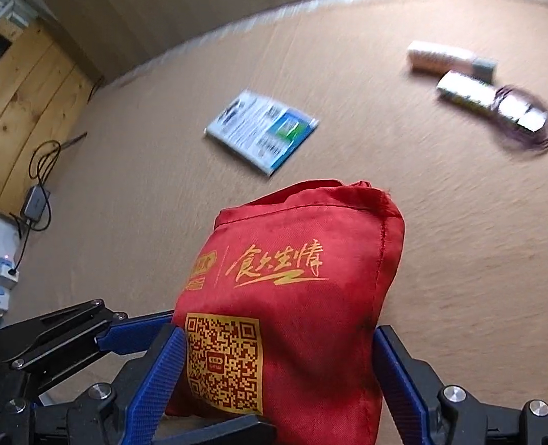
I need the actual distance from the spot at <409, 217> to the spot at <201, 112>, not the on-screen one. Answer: 0.254 m
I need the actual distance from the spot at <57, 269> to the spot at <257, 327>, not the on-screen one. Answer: 0.411 m
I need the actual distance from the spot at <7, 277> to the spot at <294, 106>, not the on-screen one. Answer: 0.602 m
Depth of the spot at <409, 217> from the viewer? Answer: 0.177 m
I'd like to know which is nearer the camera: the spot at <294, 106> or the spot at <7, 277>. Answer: The spot at <294, 106>
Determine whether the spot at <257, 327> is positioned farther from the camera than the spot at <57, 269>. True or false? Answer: False
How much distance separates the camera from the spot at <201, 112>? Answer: 0.332 m
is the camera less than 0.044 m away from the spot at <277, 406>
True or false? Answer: False
